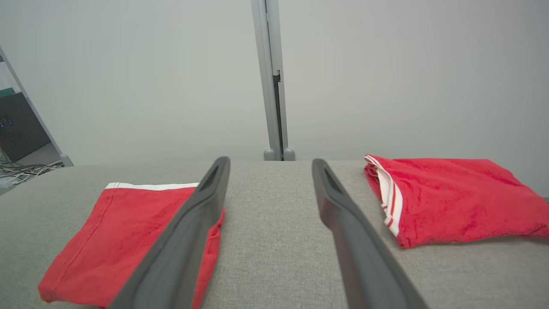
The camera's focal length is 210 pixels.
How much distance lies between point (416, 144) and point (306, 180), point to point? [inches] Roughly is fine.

19 inches.

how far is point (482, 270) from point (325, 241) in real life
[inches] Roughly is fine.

6 inches.

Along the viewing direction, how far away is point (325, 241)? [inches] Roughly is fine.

10 inches.

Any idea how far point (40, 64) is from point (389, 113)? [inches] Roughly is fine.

48 inches.

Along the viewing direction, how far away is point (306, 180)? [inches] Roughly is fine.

14 inches.

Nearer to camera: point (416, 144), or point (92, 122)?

Point (416, 144).

